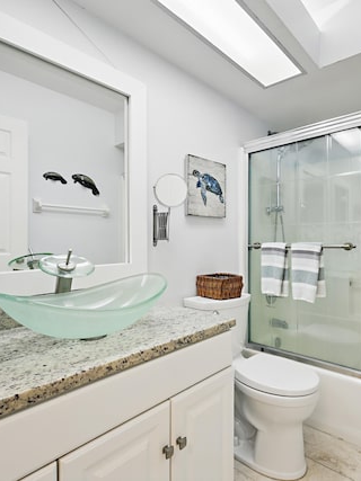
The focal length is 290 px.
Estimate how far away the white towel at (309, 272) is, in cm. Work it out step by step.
Edge pixels: (305, 242), (308, 302)
True span ≈ 38.6 cm
Span in the image = √((308 - 305)² + (302 - 242)²) = 60 px
Distance = focal length · true span / span in the image = 290 · 38.6 / 60 = 186.6 cm
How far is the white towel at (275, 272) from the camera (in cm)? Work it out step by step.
Edge pixels: (273, 242), (274, 296)
True span ≈ 37.8 cm
Span in the image = √((274 - 273)² + (296 - 242)²) = 54 px
Distance = focal length · true span / span in the image = 290 · 37.8 / 54 = 203.0 cm
